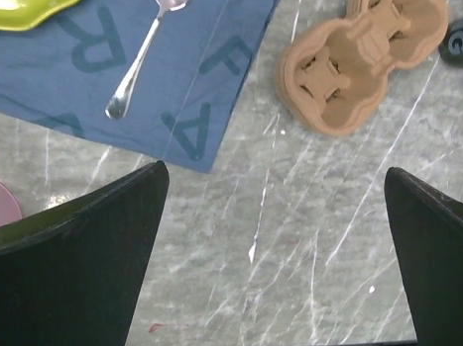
what sideways move puts the gripper in line with the blue placemat at (222, 56)?
0.068m left.

Left/right offset of the cardboard cup carrier at (364, 46) with respect to the end effector?
0.079m right.

Along the gripper's pointing direction, would the blue placemat at (222, 56) lie beyond a 0.1m advance?
Yes.

Robot, how far forward along the gripper's axis is the cardboard cup carrier at (364, 46) from your fingertips?
0.238m.

